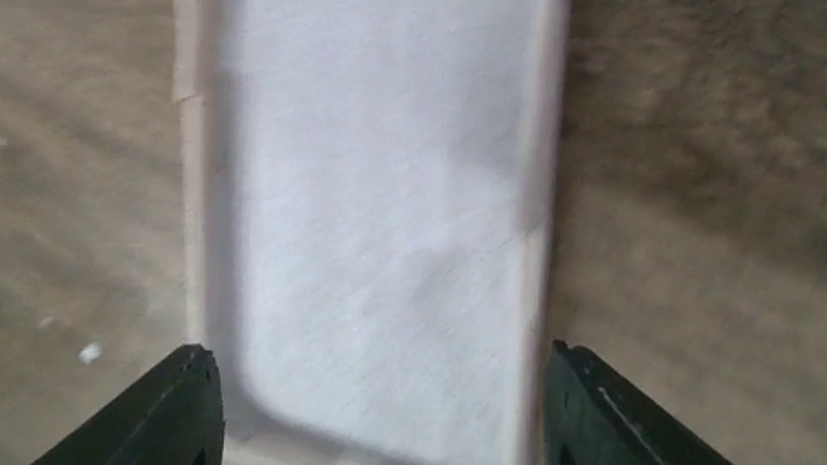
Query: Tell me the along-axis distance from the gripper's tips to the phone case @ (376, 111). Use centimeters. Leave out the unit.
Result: 5.5
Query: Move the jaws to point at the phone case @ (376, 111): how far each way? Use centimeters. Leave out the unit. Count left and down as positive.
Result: [0.1, -2.0]
